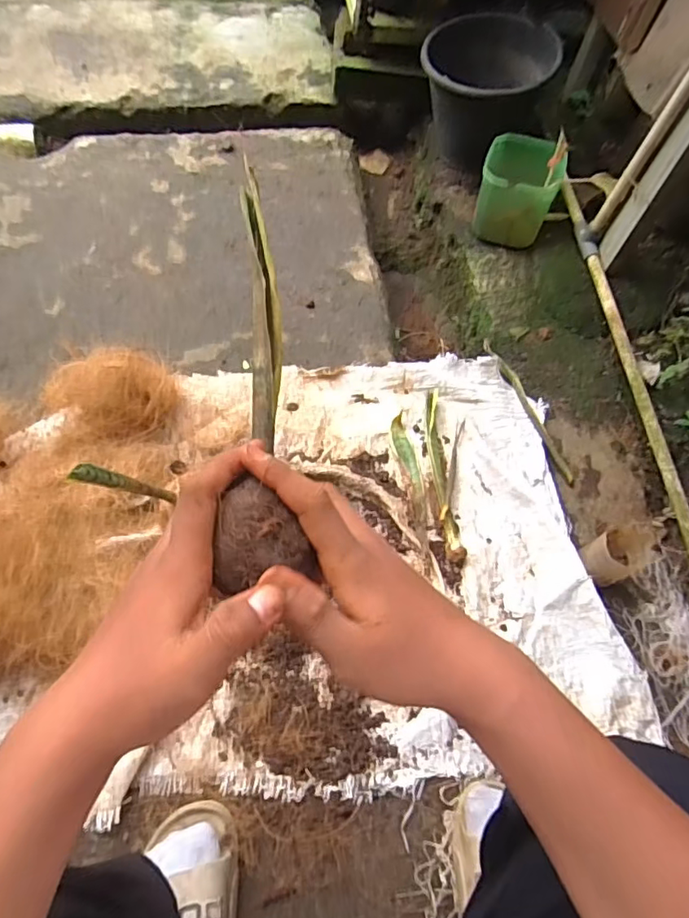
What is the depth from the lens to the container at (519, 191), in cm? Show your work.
Edge pixels: (531, 136), (508, 248)
Physical size parallel to the image plane: about 23.5 cm
Apparent size = sqrt((531 - 508)^2 + (248 - 136)^2) = 114 px
Focal length: about 540 px
Distance = focal length * physical size / apparent size = 540 * 23.5 / 114 = 111.3 cm
